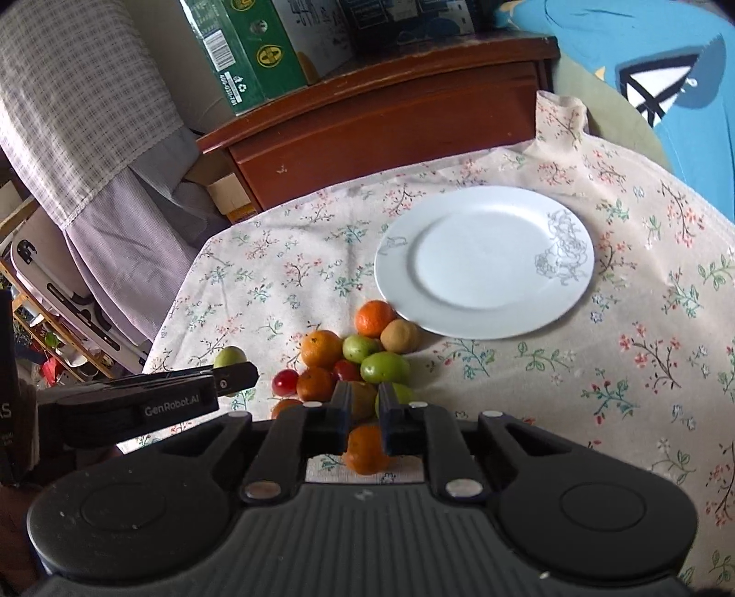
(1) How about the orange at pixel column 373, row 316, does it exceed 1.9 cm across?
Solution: Yes.
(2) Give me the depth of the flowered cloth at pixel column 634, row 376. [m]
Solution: 0.176 m.
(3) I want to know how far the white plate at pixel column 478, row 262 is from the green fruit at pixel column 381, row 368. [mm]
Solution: 139 mm.
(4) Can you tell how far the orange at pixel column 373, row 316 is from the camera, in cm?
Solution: 27.1 cm.
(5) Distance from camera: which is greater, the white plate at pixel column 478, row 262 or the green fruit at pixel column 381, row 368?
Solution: The white plate.
